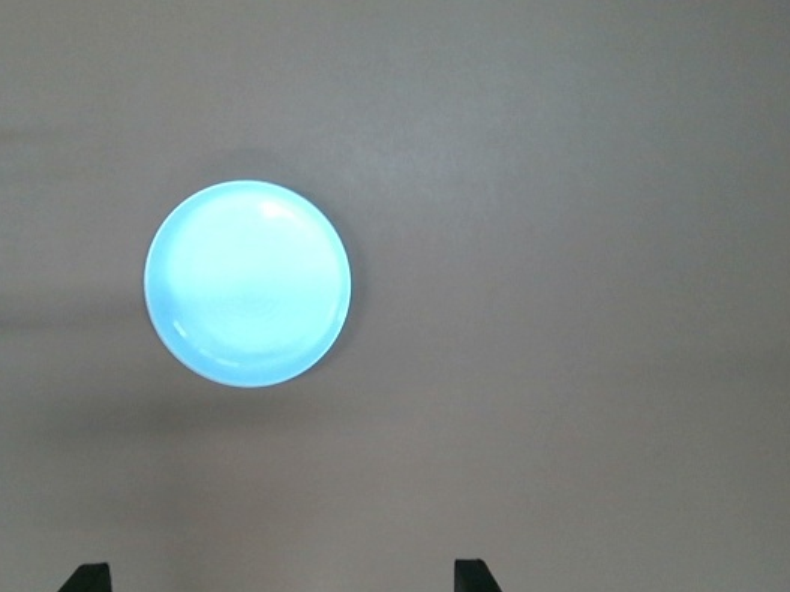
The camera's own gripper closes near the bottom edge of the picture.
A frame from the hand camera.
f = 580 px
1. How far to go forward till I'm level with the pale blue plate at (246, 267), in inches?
15.1 in in the pointing direction.
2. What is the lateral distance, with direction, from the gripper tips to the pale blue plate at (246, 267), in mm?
Looks like 54 mm left.
